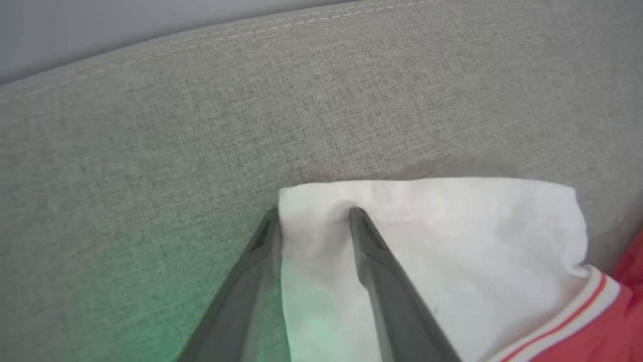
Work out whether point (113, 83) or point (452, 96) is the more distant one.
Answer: Point (452, 96) lies farther out.
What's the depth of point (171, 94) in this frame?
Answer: Close to 10.2 centimeters.
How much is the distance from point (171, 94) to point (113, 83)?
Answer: ~2.3 centimeters
